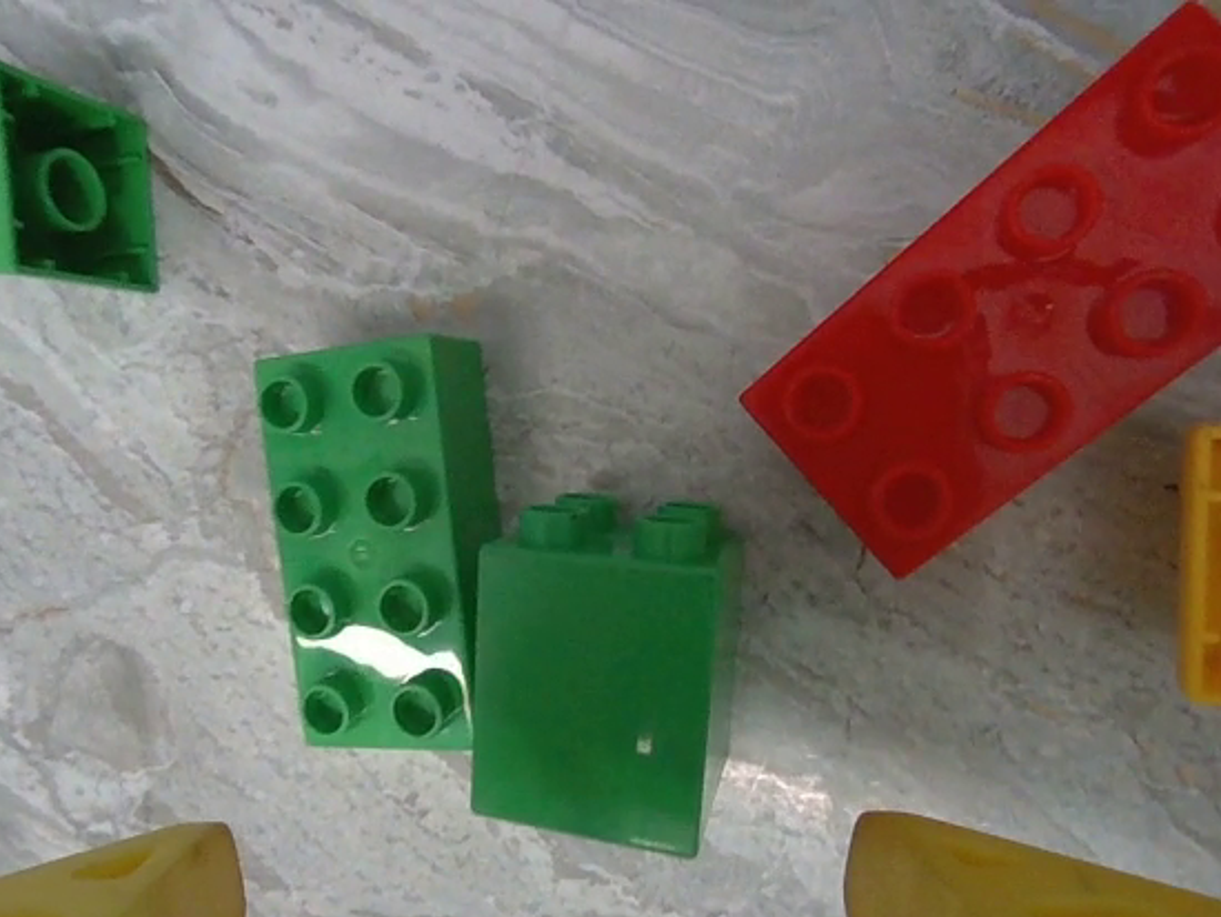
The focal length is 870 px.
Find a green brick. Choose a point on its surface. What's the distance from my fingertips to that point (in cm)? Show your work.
Where the fingertips would meet: pixel (545, 862), depth: about 9.3 cm
Green brick: pixel (604, 616), depth: about 11.0 cm
Ahead = object depth - fingertip depth = 11.0 - 9.3 = 1.7 cm
Right of the fingertips: about 0.8 cm
Down from the fingertips: about -2.5 cm
Distance = sqrt(ahead^2 + right^2 + down^2) = sqrt(1.7^2 + 0.8^2 + (-2.5)^2) = 3.1 cm
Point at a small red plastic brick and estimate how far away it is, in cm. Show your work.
Position in the image: (1082, 276)
Edge pixels: (966, 195), (1145, 398)
Size in the image = sqrt((1145 - 966)^2 + (398 - 195)^2) = 271 px
Real size: about 3.1 cm
Depth = focal length * real size / size in the image = 870 * 3.1 / 271 = 10.0 cm
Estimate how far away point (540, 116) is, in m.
0.14
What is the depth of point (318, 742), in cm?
14.2
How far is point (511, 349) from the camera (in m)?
0.14
